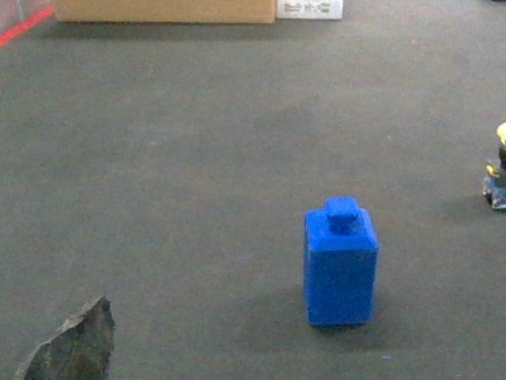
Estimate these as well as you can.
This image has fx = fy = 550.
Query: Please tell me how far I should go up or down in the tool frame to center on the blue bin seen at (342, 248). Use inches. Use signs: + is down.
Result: 5.7
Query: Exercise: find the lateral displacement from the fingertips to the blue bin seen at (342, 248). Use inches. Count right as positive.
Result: 1.2
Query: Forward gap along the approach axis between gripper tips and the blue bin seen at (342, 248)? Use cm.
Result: 21.7
